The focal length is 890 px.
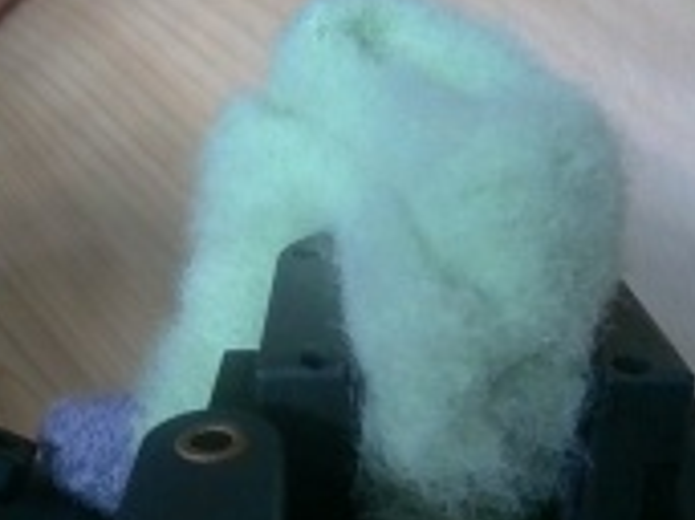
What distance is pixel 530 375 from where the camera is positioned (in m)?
0.077

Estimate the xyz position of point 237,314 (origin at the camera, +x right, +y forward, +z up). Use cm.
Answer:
(-1.2, 9.5, -0.6)

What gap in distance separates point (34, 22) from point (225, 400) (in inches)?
8.52

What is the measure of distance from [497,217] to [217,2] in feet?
0.586

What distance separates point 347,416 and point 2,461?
0.037 m

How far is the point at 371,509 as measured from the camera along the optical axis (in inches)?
3.12

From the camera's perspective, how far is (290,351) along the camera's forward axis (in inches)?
3.02

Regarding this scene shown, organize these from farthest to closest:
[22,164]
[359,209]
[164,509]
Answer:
[22,164] → [359,209] → [164,509]

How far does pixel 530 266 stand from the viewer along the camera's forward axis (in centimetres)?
7.5

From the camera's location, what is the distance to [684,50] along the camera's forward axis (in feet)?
0.570

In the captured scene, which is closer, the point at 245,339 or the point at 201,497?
the point at 201,497

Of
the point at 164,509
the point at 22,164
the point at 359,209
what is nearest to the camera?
the point at 164,509

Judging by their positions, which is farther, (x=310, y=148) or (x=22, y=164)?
(x=22, y=164)

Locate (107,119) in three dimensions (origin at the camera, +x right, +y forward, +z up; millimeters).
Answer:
(-63, 231, 37)

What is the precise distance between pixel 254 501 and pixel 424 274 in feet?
0.081

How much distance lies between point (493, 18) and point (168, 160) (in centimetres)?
8.4

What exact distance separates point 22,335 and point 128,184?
0.144 feet

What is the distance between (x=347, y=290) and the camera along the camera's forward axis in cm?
8.3

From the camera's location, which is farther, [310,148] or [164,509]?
[310,148]

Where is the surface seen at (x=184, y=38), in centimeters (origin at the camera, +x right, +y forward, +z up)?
(-4.3, 23.3, 5.8)

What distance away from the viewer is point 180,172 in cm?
21.2

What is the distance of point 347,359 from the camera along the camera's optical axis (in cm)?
7.7

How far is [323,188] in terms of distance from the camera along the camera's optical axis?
87 mm
